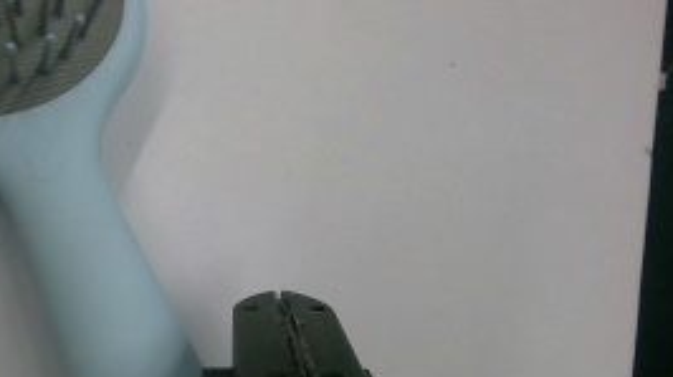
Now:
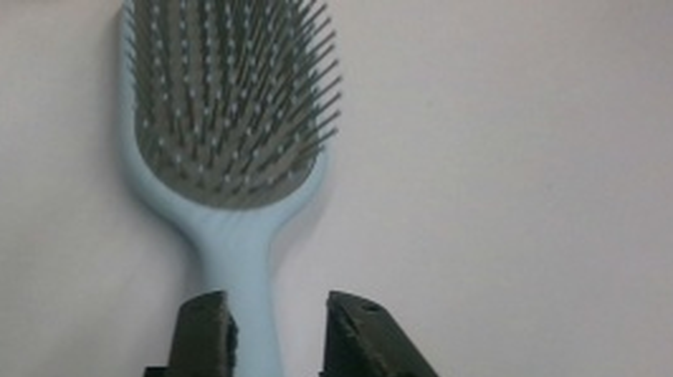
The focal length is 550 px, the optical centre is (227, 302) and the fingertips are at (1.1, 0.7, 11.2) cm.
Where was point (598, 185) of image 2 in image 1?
[515, 61]
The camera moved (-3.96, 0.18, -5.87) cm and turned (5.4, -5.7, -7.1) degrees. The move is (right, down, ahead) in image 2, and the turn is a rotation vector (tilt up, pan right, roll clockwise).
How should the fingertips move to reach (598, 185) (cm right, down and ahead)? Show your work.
Match in image 1: (515, 61)
Lens distortion: small
With the camera's turn undone = (515, 61) rotated by (-5.4, 5.7, 7.1) degrees = (603, 149)
Disparity in y = 149 - 185 = -36 px
Pixels from centre = 149 - 302 = -153 px
Depth = (focal length * move down - pixels from centre * move ahead) / disparity = (550 * 0.18 - (-153) * (-5.87)) / (-36) = (99 - 898.11) / (-36) = -799.11 / (-36) = 22.2 cm
Right of the camera = (x - centre x) * depth / focal length = (598 - 227) * 22.2 / 550 = 15.0 cm
Down from the camera = (y - centre y) * depth / focal length = (185 - 302) * 22.2 / 550 = -4.7 cm
From the fingertips = (right, down, depth) - fingertips = (15.0, -4.7, 22.2) - (1.1, 0.7, 11.2) = (13.9, -5.4, 11.0) cm
Would the fingertips close on that exact spot? no
